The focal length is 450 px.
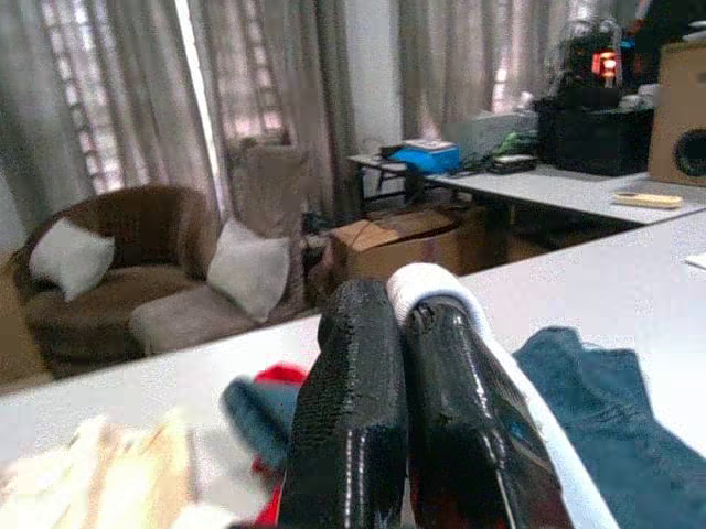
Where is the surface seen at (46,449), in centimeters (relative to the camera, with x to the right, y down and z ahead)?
(-28.0, 16.5, 40.7)

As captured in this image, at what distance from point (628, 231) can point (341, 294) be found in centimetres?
96.8

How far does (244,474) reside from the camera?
0.361 metres

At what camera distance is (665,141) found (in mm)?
1110

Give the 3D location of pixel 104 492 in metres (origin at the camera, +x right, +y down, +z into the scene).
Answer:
(-0.188, 0.168, 0.336)

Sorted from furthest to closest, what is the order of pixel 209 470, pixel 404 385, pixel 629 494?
1. pixel 209 470
2. pixel 629 494
3. pixel 404 385

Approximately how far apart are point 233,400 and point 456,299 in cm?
28.0

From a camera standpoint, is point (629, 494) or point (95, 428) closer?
point (629, 494)

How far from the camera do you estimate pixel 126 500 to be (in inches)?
12.88

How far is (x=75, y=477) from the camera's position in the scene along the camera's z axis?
1.124 feet

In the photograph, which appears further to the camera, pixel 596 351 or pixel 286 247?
pixel 286 247

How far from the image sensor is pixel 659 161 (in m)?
1.134

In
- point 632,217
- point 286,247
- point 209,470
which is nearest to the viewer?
point 209,470

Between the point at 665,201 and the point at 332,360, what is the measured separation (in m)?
1.087

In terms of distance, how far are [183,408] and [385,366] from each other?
0.439 metres

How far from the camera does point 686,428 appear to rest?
14.61 inches

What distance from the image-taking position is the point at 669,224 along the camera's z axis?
855 mm

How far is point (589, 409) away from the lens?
33.5 cm

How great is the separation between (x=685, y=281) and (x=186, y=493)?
664 mm

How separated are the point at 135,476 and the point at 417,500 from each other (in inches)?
14.19

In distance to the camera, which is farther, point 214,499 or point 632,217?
point 632,217

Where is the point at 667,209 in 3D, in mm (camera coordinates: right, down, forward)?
(637, -117, 924)

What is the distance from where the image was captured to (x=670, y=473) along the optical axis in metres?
0.281
